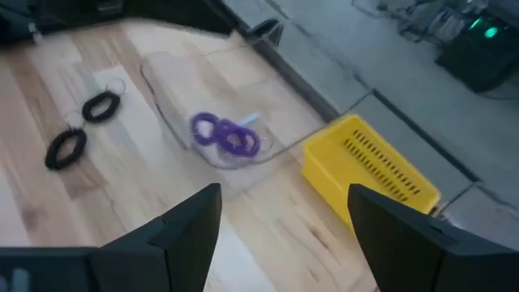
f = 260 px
(1) where is the black spring keychain @ column 54, row 163 relative to the purple spring keychain @ column 238, row 140 in camera left/right, up/down, forward/back terms?
A) 8.1 inches right / 1.1 inches up / 2.3 inches back
B) 8.1 inches left / 1.1 inches down / 2.3 inches back
C) 8.1 inches left / 1.1 inches up / 2.3 inches back
D) 8.1 inches right / 1.1 inches down / 2.3 inches back
Solution: B
(2) Based on the image, should the gripper go left or right to approach the yellow basket @ column 350, row 156?
A) right
B) left
Solution: A
